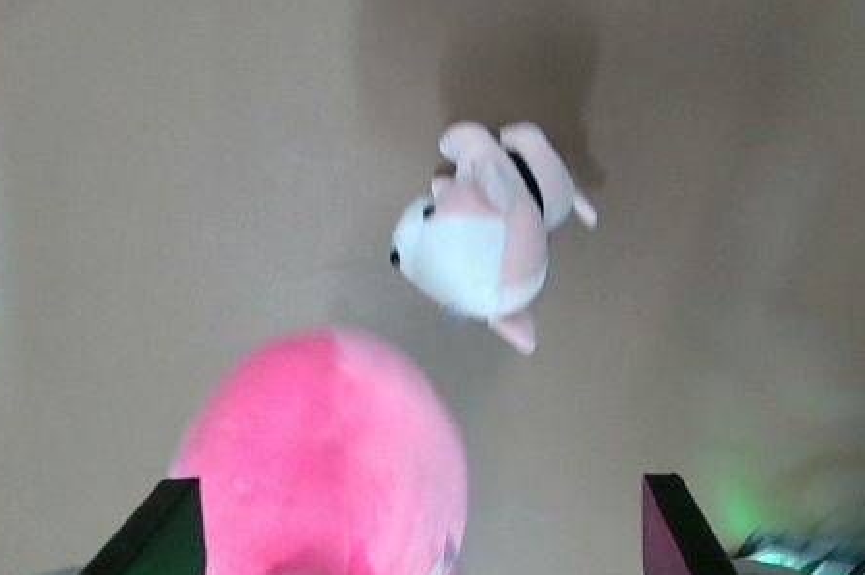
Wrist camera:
Determine the axial distance between the fingertips and the toy at pixel (x=470, y=242). [m]
0.360
Is the gripper more to the left than the toy at pixel (x=470, y=242) is?
Yes
